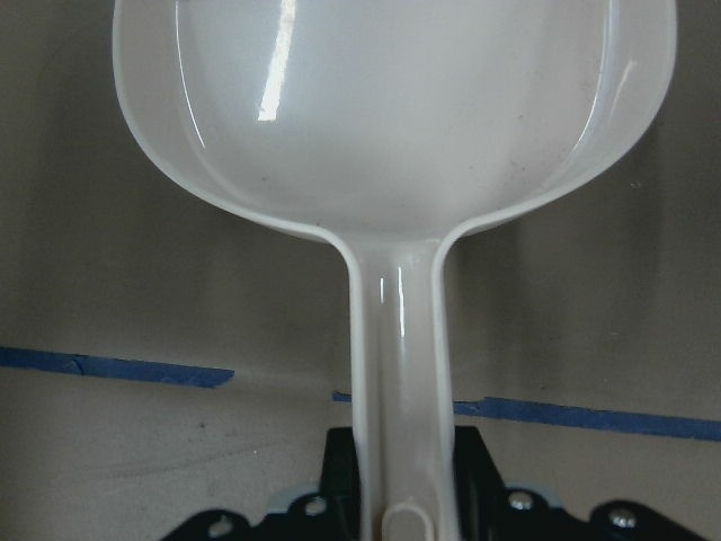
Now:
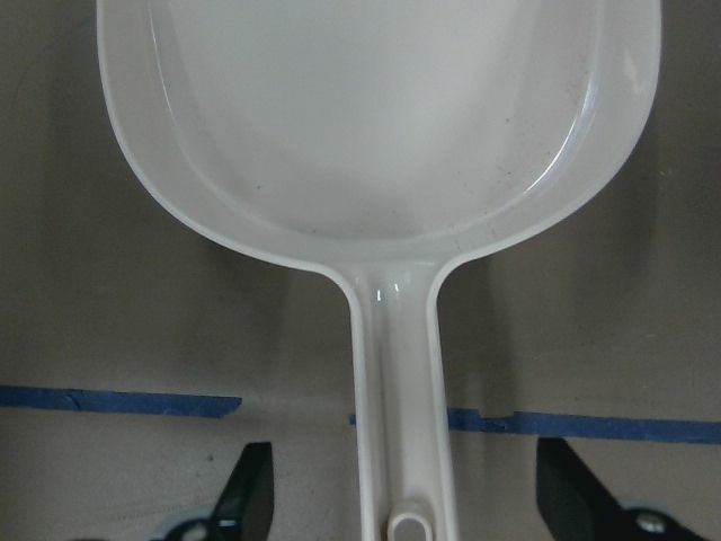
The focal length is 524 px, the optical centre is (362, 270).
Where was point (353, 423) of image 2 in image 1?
[338, 399]
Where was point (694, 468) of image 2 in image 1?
[646, 457]
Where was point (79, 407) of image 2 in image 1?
[82, 371]
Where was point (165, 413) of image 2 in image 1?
[162, 381]
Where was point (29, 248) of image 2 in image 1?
[45, 222]
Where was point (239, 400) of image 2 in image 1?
[231, 373]
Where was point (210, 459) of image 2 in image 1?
[201, 425]
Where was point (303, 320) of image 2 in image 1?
[295, 302]
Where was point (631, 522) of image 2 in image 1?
on the gripper
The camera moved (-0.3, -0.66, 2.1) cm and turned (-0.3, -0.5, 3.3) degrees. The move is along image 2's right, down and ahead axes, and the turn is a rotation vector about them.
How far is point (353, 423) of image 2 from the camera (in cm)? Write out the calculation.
Match in image 1: (338, 399)
Lens distortion: small
With the camera's turn undone = (338, 399) rotated by (0.3, 0.5, -3.3) degrees = (350, 397)
Disparity in y = 397 - 423 = -26 px
Pixels from centre = 397 - 270 = 127 px
Depth = (focal length · move down - pixels from centre · move ahead) / disparity = (524 · (-0.66) - 127 · 2.1) / (-26) = (-345.84 - 266.7) / (-26) = -612.54 / (-26) = 23.6 cm
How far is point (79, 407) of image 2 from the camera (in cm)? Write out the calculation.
Match in image 1: (82, 371)
Lens distortion: small
With the camera's turn undone = (82, 371) rotated by (0.3, 0.5, -3.3) degrees = (94, 383)
Disparity in y = 383 - 407 = -24 px
Pixels from centre = 383 - 270 = 113 px
Depth = (focal length · move down - pixels from centre · move ahead) / disparity = (524 · (-0.66) - 113 · 2.1) / (-24) = (-345.84 - 237.3) / (-24) = -583.14 / (-24) = 24.3 cm
